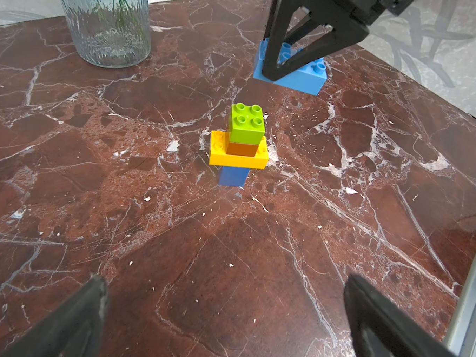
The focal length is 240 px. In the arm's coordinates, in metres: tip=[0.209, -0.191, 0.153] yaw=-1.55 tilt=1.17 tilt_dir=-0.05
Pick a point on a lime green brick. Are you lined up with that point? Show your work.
Lime green brick: at (246, 123)
Going straight down, the gripper lands at: (198, 329)
Offset right in the picture ~ 0.030 m
Offset up in the picture ~ 0.146 m
Picture right, in the arm's axes = (cos(yaw), sin(yaw)) = (cos(-1.55), sin(-1.55)) = (0.021, -1.000)
Picture up, in the arm's axes = (-sin(yaw), cos(yaw)) = (1.000, 0.021)
Move = offset right * picture right + offset up * picture up = 0.030 * (0.021, -1.000) + 0.146 * (1.000, 0.021) = (0.147, -0.027) m
New position = tip + move = (0.209, -0.191) + (0.147, -0.027) = (0.356, -0.218) m
Distance to move = sqrt(0.147**2 + (-0.027)**2) = 0.149 m
Lined up (within 0.02 m)? 0.149 >= 0.02, so no
